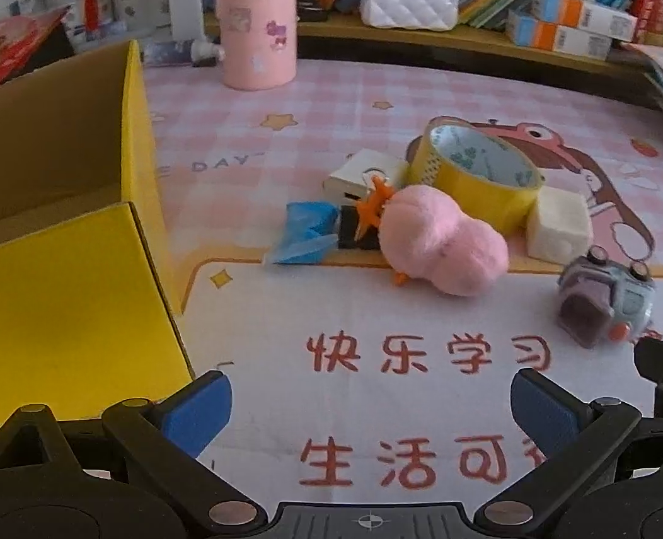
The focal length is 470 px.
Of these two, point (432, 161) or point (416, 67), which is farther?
point (416, 67)

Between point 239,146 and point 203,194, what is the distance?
0.074 meters

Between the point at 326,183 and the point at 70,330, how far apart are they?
0.204m

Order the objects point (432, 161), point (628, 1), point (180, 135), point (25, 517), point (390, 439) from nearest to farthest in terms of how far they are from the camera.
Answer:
point (25, 517), point (390, 439), point (432, 161), point (180, 135), point (628, 1)

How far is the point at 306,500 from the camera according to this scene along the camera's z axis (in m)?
0.194

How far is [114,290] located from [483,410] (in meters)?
0.182

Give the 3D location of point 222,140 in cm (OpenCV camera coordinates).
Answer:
(-10.1, -11.7, 41.2)

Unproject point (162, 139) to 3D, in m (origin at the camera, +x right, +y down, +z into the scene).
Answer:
(-0.163, -0.123, 0.416)

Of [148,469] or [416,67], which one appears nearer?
[148,469]

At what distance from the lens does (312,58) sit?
593 mm

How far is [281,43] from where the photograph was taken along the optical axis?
0.464 metres

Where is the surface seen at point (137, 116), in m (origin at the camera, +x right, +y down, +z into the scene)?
(-0.104, -0.080, 0.226)

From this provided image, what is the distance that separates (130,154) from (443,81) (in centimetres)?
45.6

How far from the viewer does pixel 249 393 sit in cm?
23.2

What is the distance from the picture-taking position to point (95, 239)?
150 mm

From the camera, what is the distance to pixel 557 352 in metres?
0.249

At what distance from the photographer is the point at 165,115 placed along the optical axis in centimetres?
45.3

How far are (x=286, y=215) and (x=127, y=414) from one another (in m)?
0.252

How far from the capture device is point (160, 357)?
0.204 metres

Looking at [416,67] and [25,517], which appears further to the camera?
[416,67]

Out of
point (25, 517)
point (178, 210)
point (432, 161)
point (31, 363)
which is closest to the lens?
point (25, 517)

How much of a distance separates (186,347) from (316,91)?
341 millimetres

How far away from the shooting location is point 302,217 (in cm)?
29.8
